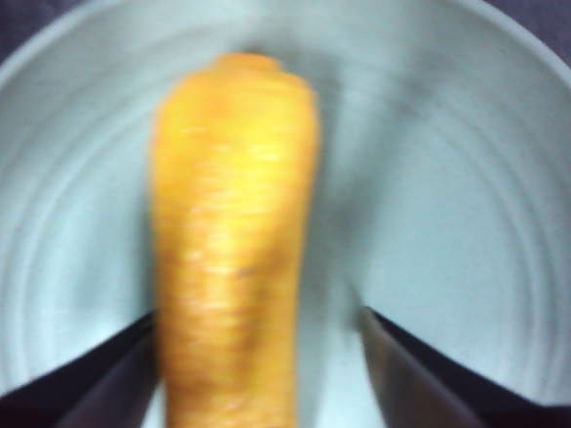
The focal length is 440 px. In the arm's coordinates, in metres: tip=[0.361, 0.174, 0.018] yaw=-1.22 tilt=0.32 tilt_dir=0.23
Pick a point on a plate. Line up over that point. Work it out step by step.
Plate: at (441, 220)
Going straight down, the gripper lands at: (265, 318)
Gap right in the image ≈ 0.053 m
Gap up in the image ≈ 0.031 m
Image right, in the arm's axes = (cos(yaw), sin(yaw)) = (cos(-1.22), sin(-1.22)) = (0.344, -0.939)
Image up, in the arm's axes = (-sin(yaw), cos(yaw)) = (0.939, 0.344)
Move = gap right * image right + gap up * image up = 0.053 * (0.344, -0.939) + 0.031 * (0.939, 0.344) = (0.047, -0.039) m
Target = tip + move = (0.361, 0.174) + (0.047, -0.039) = (0.408, 0.135) m
Distance to move = sqrt(0.047^2 + (-0.039)^2) = 0.061 m
Lined up before moving (within 0.02 m)? 0.061 >= 0.02, so no
